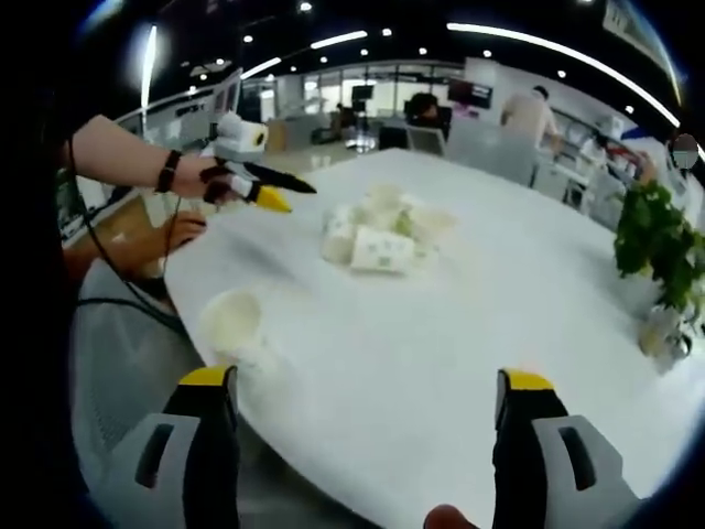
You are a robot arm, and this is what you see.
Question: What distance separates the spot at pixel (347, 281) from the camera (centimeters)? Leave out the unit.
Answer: 35.2

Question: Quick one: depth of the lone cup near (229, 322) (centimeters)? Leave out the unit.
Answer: 20.2

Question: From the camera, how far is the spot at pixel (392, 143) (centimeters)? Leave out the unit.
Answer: 392.3

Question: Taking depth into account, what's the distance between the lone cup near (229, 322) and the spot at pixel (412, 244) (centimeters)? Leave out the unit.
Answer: 26.6

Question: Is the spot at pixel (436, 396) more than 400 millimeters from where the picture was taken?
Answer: No.

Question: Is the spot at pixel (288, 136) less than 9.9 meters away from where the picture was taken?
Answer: Yes.

